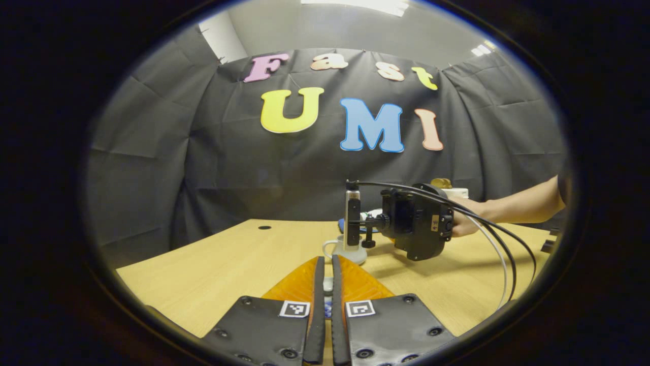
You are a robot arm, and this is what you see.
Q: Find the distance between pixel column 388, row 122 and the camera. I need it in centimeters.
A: 78.7 cm.
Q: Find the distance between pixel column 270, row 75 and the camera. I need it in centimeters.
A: 74.9 cm.
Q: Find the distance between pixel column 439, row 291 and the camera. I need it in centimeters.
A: 18.2 cm.
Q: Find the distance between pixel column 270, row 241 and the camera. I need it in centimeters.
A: 51.2 cm.
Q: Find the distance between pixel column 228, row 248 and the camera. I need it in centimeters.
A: 40.7 cm.
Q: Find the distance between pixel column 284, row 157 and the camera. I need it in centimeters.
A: 78.4 cm.
